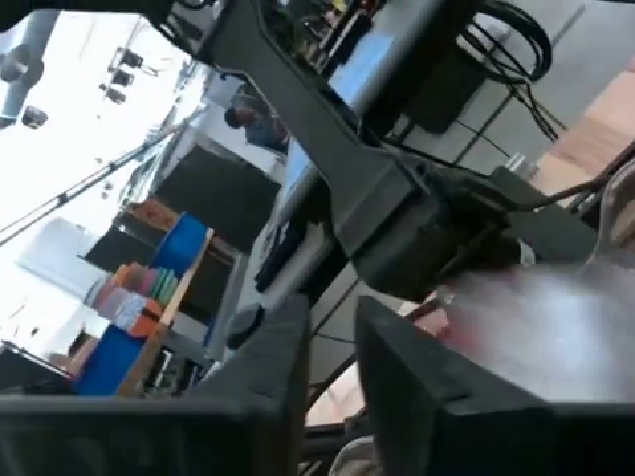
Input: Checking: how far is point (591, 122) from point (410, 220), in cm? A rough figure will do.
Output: ~23 cm
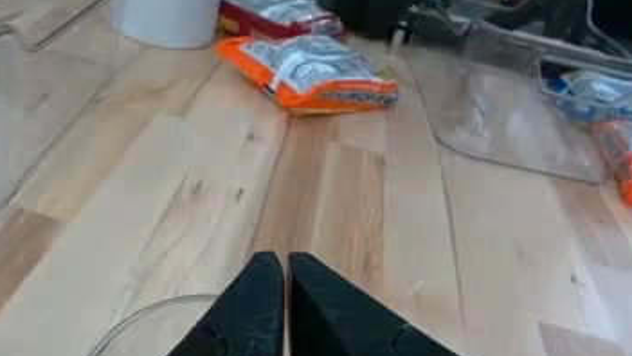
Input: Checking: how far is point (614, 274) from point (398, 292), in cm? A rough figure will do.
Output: ~17 cm
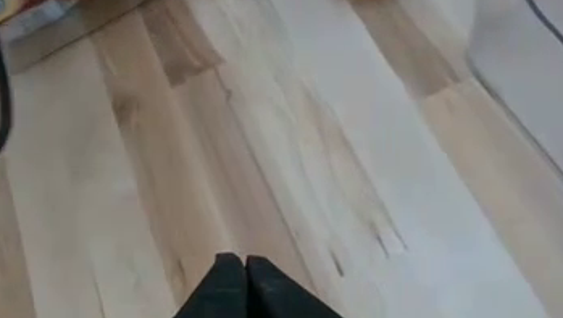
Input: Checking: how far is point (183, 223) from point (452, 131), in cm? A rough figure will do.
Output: ~16 cm
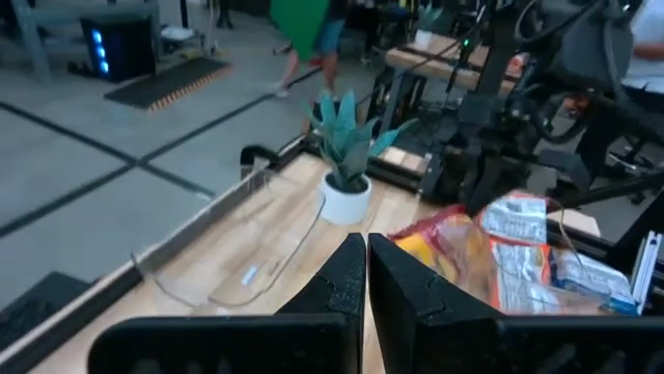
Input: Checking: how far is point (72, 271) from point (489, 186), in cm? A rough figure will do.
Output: ~176 cm
